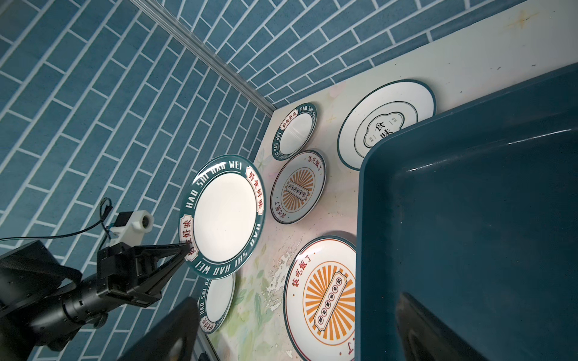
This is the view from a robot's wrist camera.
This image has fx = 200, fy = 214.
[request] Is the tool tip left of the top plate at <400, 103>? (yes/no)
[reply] Yes.
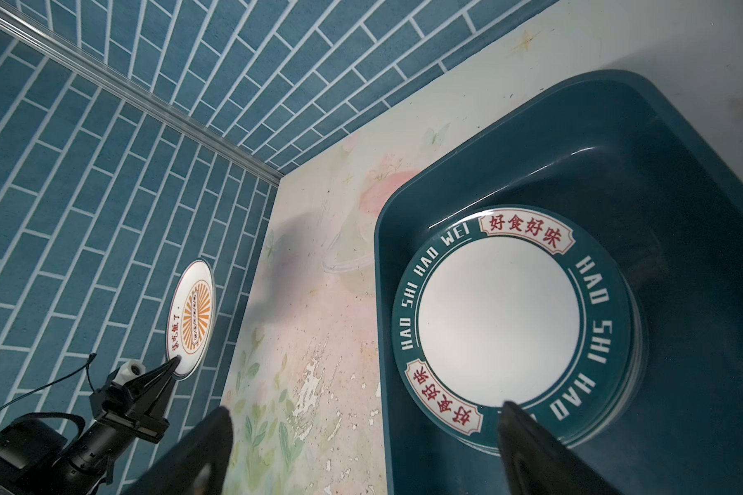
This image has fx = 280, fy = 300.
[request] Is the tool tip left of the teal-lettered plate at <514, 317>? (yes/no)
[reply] Yes.
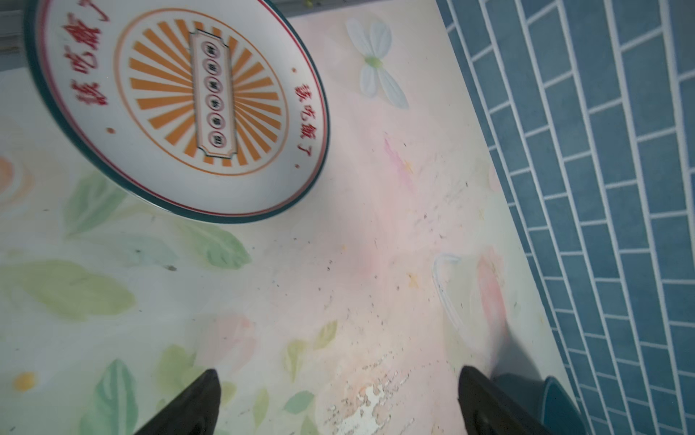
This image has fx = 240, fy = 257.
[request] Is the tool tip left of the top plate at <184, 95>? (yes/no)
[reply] No.
